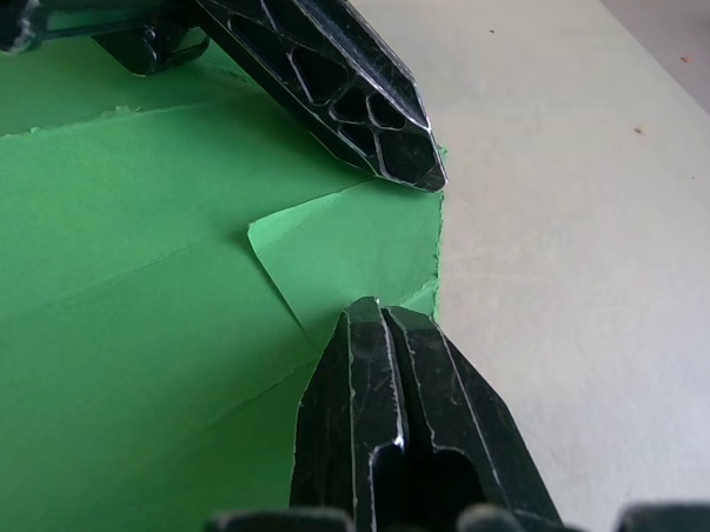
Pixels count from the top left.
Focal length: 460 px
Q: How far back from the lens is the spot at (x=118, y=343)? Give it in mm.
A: 88 mm
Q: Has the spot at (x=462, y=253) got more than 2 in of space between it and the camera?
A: yes
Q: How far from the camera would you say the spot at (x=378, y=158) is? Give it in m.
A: 0.117 m
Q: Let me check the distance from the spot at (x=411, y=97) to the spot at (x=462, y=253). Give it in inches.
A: 1.7 in
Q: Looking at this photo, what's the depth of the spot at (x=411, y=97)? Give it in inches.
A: 4.4 in
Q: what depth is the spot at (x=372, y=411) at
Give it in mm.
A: 62 mm
